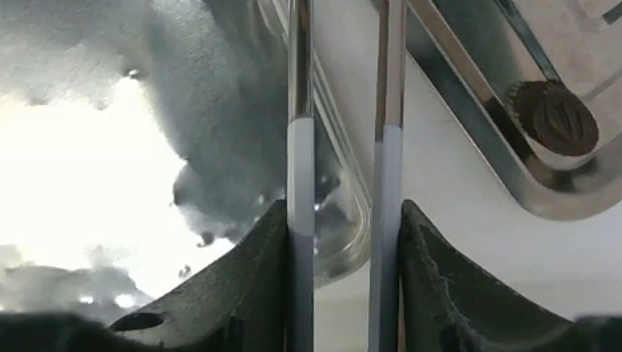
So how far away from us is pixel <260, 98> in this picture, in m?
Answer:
About 0.217 m from the camera.
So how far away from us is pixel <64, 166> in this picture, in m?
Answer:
About 0.219 m from the camera.
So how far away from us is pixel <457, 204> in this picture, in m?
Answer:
About 0.241 m from the camera.
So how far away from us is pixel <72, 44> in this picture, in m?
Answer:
About 0.206 m from the camera.
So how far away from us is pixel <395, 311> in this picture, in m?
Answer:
About 0.117 m from the camera.
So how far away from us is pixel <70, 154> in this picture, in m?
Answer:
About 0.218 m from the camera.
